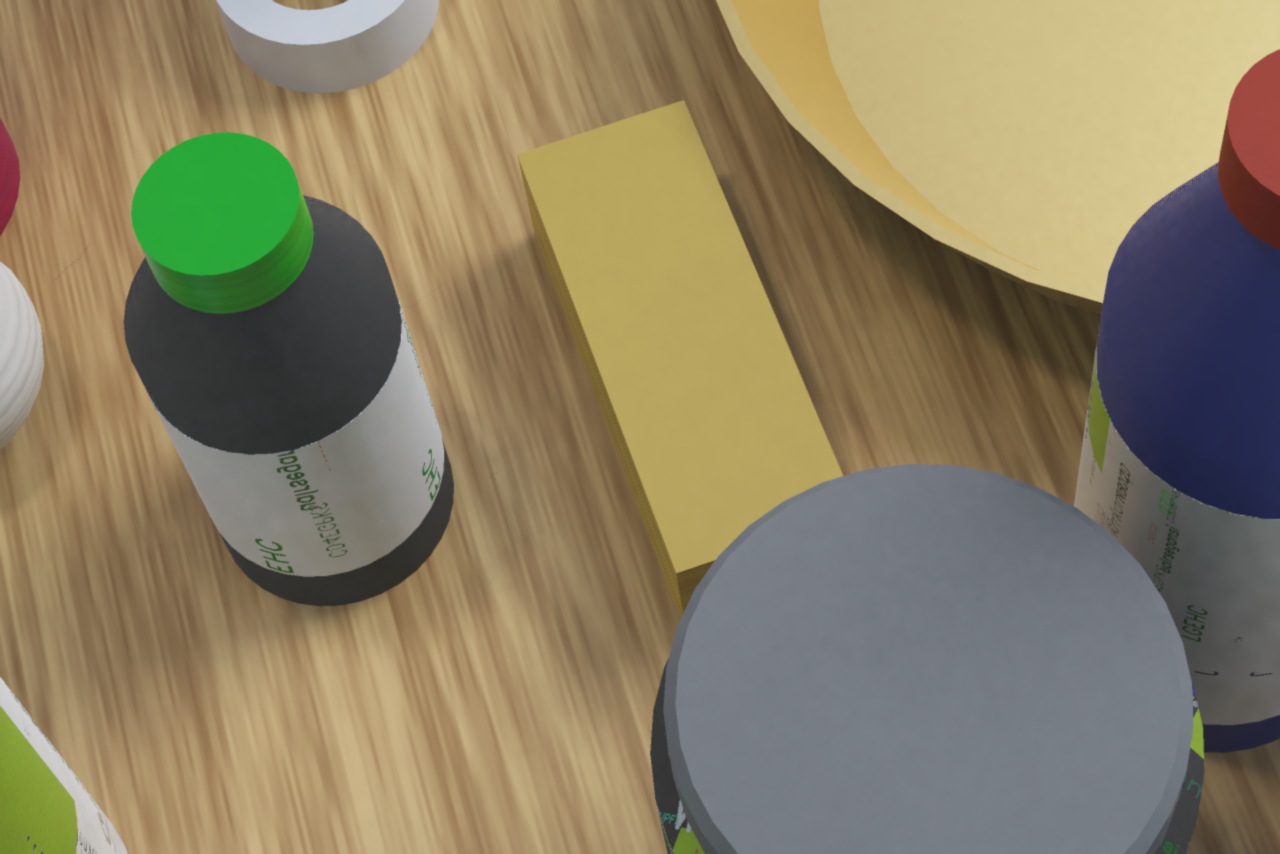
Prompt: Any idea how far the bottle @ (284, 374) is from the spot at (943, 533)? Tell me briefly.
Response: Approximately 132 millimetres.

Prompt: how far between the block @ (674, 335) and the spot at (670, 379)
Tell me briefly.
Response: Close to 10 millimetres.

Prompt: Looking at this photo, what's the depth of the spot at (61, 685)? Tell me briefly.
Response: Around 547 millimetres.

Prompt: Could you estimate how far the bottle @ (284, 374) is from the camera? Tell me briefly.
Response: The camera is 475 millimetres from the bottle @ (284, 374).

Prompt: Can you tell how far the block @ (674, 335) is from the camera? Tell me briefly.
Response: Roughly 538 millimetres.

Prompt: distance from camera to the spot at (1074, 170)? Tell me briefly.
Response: Somewhere near 581 millimetres.

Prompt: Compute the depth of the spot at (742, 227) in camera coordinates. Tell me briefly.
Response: About 586 millimetres.

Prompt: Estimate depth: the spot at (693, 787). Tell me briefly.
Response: Roughly 394 millimetres from the viewpoint.

